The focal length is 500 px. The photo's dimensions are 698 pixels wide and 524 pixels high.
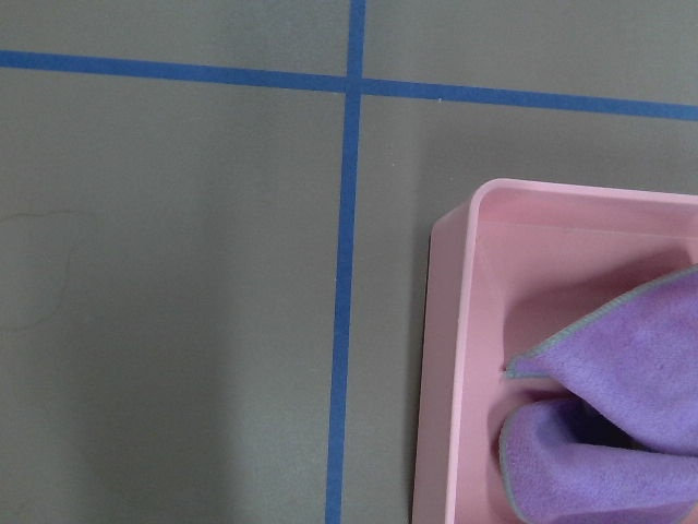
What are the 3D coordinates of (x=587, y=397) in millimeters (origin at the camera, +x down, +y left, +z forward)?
(77, -133, 283)

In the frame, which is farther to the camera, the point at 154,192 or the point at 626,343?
the point at 154,192

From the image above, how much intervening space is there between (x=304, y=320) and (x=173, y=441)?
0.366 ft

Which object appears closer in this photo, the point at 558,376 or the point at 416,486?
the point at 558,376

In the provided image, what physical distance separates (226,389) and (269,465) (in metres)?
0.057

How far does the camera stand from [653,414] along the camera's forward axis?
0.885 feet

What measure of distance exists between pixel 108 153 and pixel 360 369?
0.207 metres

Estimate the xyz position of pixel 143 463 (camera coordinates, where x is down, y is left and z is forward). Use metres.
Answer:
(0.127, 0.130, 0.316)

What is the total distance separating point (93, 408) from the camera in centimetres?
31.2

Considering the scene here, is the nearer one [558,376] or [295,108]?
[558,376]

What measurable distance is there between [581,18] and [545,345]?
22.1 centimetres

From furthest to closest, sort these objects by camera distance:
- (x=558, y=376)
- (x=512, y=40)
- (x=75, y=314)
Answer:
(x=512, y=40), (x=75, y=314), (x=558, y=376)

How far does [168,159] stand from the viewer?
0.313 metres

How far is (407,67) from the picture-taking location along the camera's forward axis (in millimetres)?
326

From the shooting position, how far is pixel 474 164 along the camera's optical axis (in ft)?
1.089

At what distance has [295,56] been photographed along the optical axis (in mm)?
319

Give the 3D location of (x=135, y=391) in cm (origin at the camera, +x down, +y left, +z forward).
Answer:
(8.2, 13.4, 31.4)

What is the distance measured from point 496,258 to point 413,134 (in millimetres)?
97

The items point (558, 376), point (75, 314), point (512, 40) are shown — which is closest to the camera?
point (558, 376)

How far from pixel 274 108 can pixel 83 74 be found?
11.7cm

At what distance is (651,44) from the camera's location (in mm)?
342

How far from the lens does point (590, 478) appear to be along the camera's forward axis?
0.893ft

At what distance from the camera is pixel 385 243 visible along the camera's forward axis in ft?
1.074
